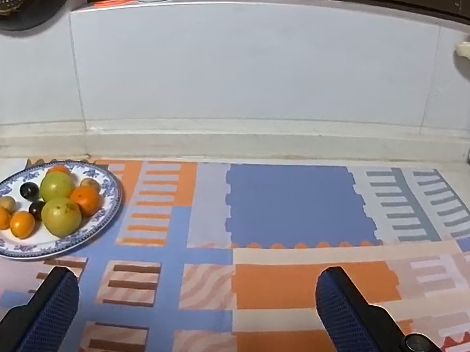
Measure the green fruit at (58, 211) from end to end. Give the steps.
Actual size: about 4.6 cm
Endpoints: (51, 199), (71, 232)
Apparent size = sqrt((71 - 51)^2 + (232 - 199)^2) = 39 px
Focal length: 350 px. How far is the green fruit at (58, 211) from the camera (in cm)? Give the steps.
Depth = focal length * actual size / apparent size = 350 * 4.6 / 39 = 41.3 cm
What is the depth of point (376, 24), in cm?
44.9
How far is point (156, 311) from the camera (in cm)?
32.4
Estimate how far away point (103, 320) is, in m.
0.313
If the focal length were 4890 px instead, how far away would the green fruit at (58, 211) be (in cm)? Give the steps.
Depth = focal length * actual size / apparent size = 4890 * 4.6 / 39 = 576.8 cm
